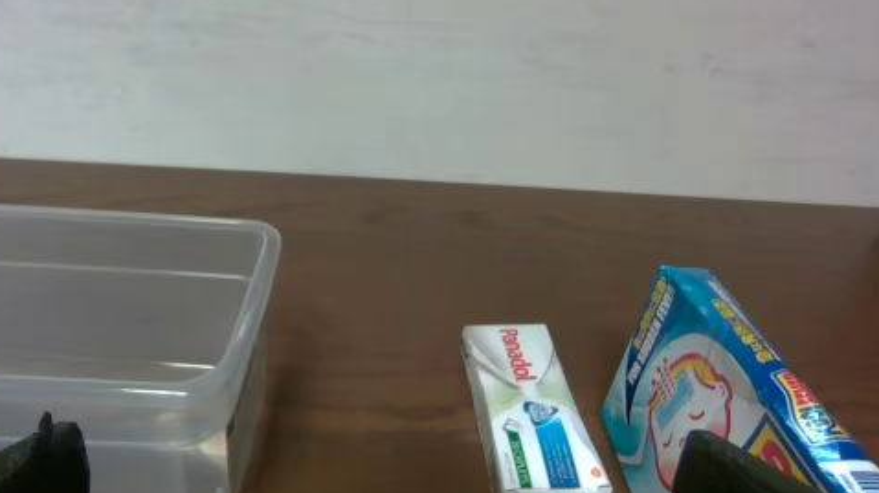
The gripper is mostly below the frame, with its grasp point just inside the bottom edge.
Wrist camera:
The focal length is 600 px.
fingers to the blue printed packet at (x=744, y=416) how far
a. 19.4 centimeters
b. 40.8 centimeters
a
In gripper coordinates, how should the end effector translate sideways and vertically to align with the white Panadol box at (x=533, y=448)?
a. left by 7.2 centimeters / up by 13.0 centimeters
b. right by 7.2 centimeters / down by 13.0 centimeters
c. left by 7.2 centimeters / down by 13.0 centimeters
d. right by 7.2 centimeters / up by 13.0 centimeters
b
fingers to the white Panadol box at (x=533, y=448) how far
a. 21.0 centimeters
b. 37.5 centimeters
a
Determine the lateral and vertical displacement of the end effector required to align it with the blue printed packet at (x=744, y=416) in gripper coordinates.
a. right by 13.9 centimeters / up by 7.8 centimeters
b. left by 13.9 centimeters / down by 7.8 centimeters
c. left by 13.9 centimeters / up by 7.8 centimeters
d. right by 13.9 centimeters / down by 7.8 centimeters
d
